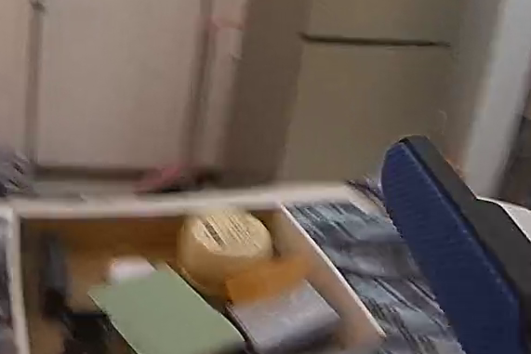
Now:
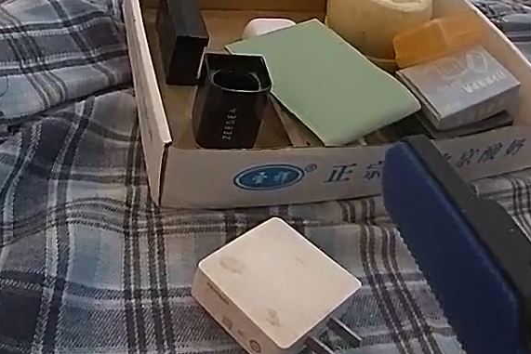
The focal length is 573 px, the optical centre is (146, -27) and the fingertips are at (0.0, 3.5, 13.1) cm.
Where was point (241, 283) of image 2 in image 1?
out of view
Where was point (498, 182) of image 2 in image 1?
out of view
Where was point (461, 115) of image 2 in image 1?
[281, 345]
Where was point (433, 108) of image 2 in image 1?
[256, 340]
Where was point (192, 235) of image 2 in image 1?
out of view
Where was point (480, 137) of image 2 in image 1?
out of view
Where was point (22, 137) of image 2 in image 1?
out of view
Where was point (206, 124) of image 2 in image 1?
out of view
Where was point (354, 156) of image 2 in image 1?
out of view
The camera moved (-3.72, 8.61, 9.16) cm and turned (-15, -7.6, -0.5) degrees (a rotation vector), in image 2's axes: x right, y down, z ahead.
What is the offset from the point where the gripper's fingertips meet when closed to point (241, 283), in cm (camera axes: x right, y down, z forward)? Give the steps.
Match in image 1: out of view, so can't triangulate
Estimated depth ≈ 18.2 cm
Right of the camera ≈ 3.4 cm
Down from the camera ≈ 11.1 cm
From the fingertips = (right, down, depth) - fingertips = (3.4, 11.1, 18.2) - (0.0, 3.5, 13.1) = (3.4, 7.6, 5.1) cm
Between the fingers? no
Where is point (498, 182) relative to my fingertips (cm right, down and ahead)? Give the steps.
Match in image 1: out of view, so can't triangulate
Estimated depth ≈ 24.5 cm
Right of the camera ≈ 18.5 cm
Down from the camera ≈ 11.0 cm
From the fingertips = (right, down, depth) - fingertips = (18.5, 11.0, 24.5) - (0.0, 3.5, 13.1) = (18.5, 7.5, 11.4) cm
Between the fingers? no
